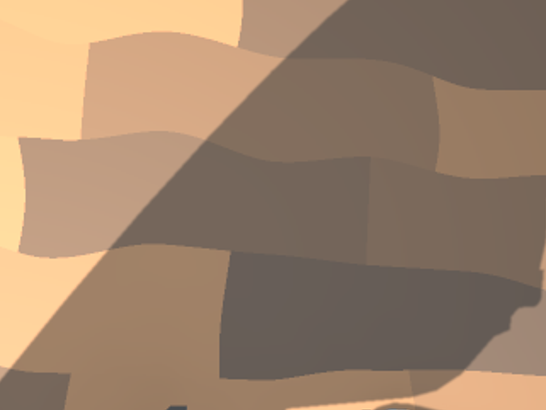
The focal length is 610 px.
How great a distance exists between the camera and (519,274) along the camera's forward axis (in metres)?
0.210

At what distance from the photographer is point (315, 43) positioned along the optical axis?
0.207 metres

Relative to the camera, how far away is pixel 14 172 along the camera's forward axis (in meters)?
0.186

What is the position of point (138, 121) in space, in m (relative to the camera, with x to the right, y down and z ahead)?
(-0.042, -0.026, 0.194)

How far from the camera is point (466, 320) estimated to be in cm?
20.5

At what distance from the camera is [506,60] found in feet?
0.715

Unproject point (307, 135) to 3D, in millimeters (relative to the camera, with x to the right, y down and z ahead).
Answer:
(11, -23, 203)

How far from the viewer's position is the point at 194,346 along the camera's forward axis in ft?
0.620

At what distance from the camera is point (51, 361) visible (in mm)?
181

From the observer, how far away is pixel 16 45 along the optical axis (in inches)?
7.47

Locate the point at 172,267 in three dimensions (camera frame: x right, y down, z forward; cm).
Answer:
(-3.2, 2.0, 19.0)

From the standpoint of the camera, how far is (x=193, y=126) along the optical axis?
19.6 cm
